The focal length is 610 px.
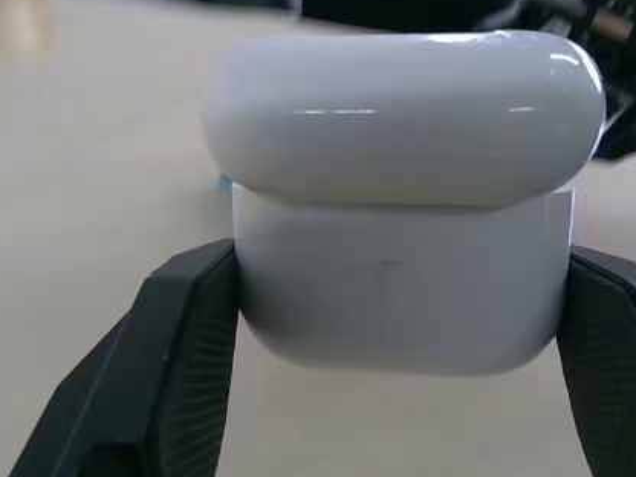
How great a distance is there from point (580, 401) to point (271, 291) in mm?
48

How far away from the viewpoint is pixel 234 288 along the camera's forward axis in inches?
3.72

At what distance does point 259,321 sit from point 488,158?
4.3 cm

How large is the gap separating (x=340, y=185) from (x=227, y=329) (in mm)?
27

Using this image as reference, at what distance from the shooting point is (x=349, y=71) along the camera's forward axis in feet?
0.261

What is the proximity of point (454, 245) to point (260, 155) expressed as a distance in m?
0.030

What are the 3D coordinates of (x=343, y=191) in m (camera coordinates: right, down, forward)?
(0.004, -0.006, 0.083)

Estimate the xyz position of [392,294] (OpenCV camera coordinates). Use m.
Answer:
(0.011, 0.008, 0.088)

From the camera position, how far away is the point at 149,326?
0.072 metres

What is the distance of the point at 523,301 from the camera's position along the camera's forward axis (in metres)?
0.086

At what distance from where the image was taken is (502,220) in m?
0.083

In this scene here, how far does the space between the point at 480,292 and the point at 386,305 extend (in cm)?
1.4

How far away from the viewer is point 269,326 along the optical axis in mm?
94

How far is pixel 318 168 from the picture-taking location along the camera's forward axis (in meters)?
0.081

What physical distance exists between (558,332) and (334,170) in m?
0.046

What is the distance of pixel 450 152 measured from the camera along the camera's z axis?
7.6cm

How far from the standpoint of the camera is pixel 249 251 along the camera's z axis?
0.092 m

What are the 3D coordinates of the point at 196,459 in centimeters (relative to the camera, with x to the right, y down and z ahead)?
(-1.4, 2.6, 7.3)
